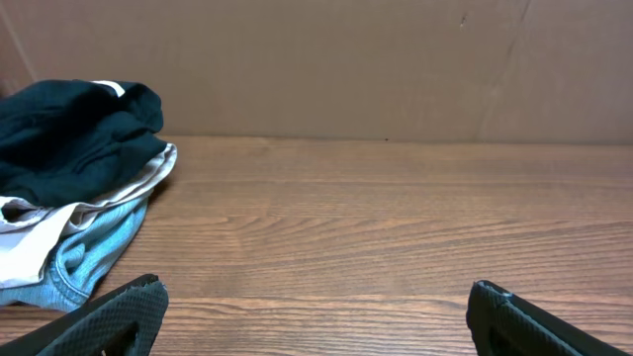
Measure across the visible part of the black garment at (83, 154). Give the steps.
Real size ≈ 11.1 cm
Edges: (83, 81), (83, 201)
Apparent size = 201 - 81 = 120 px
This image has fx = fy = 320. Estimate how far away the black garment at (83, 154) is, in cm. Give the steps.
Distance from the camera = focal length × real size / apparent size = 320 × 11.1 / 120 = 29.6 cm
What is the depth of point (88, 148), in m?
0.31
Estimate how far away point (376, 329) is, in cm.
27.4
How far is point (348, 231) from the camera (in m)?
0.39
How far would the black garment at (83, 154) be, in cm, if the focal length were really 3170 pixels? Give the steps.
Distance from the camera = focal length × real size / apparent size = 3170 × 11.1 / 120 = 293.2 cm
